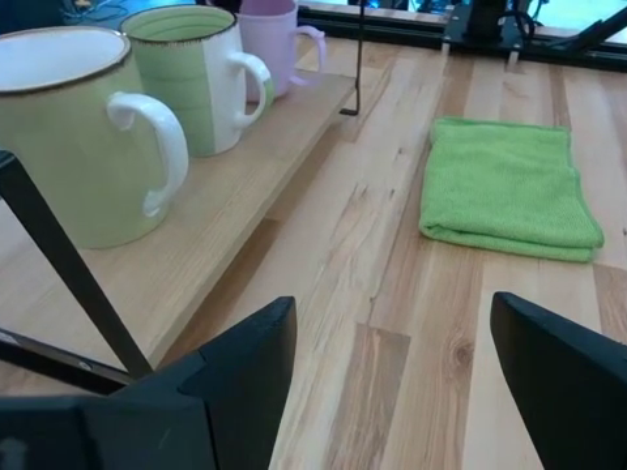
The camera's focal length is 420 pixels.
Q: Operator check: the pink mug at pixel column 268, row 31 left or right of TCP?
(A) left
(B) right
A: A
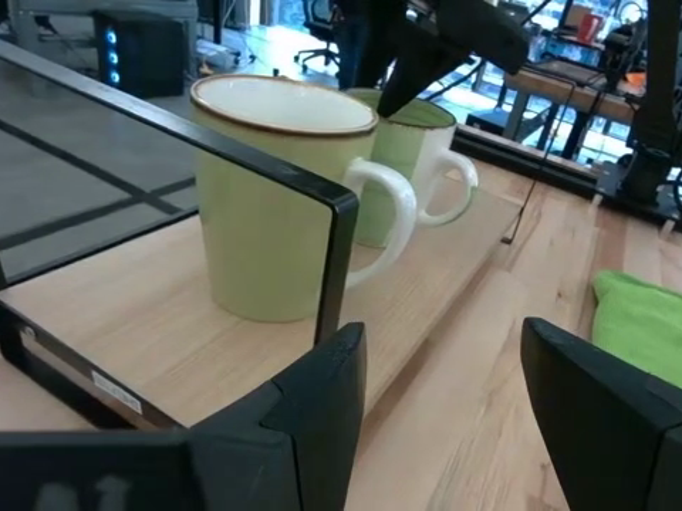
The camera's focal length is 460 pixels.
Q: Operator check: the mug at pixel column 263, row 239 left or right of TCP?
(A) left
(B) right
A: A
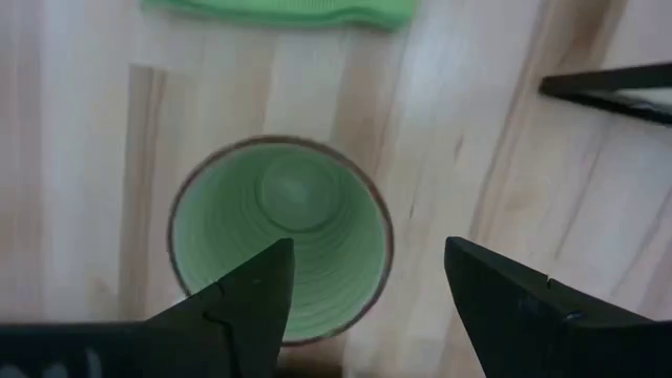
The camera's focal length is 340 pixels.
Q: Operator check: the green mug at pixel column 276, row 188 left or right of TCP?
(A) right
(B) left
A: B
